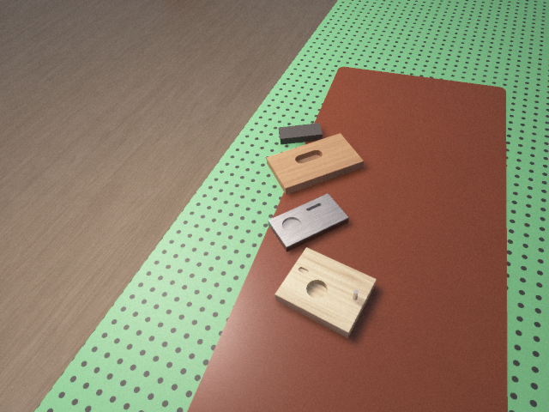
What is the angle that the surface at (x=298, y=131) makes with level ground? 0°
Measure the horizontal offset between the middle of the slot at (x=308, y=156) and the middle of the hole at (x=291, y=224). 0.124 m
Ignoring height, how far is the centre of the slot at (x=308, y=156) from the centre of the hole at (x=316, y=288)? 0.216 m
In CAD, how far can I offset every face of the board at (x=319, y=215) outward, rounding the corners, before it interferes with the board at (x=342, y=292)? 0.014 m
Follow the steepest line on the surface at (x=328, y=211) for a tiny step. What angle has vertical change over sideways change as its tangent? 0°
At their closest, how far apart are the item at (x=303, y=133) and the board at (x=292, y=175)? 0.011 m
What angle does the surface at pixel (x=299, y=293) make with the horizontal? 0°
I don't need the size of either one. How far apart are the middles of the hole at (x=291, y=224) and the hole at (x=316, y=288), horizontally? 0.098 m
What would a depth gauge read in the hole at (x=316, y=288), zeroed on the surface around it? 0.009 m
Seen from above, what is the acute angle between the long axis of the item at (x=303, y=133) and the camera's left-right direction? 6°
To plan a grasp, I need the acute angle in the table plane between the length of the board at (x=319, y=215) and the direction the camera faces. 66°
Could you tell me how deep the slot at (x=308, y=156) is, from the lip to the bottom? 0.010 m
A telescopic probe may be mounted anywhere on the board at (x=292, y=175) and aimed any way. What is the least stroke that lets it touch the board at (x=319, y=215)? 0.030 m
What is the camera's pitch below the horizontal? 49°
